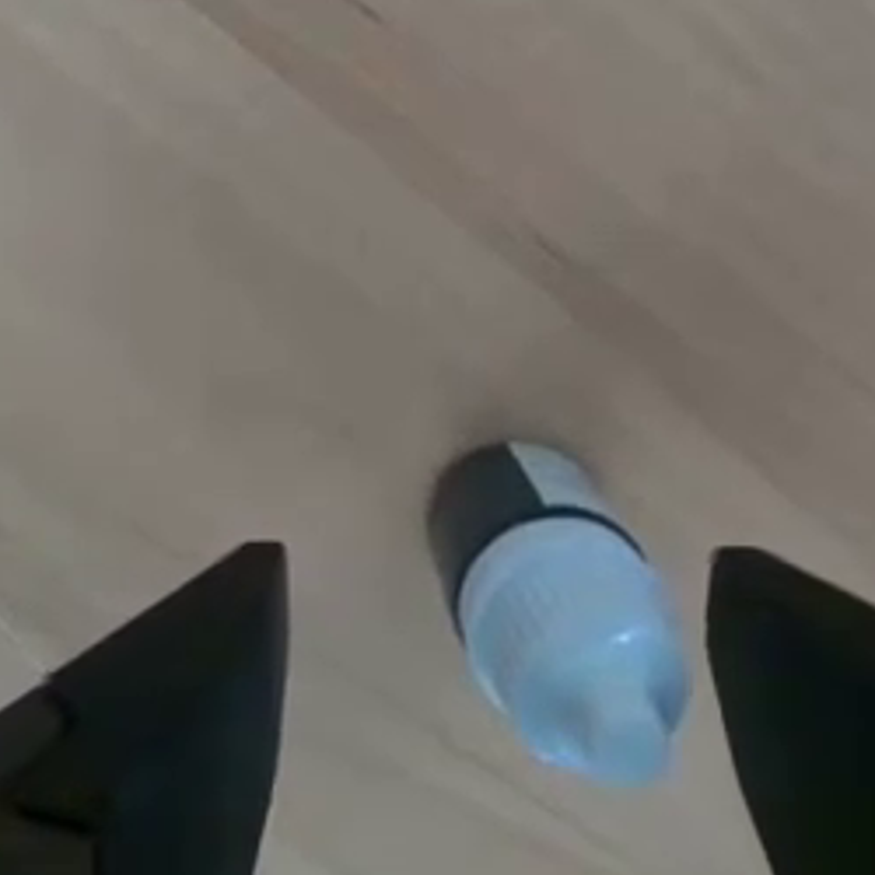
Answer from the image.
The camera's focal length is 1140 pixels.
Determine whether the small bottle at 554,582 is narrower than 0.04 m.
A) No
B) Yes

B

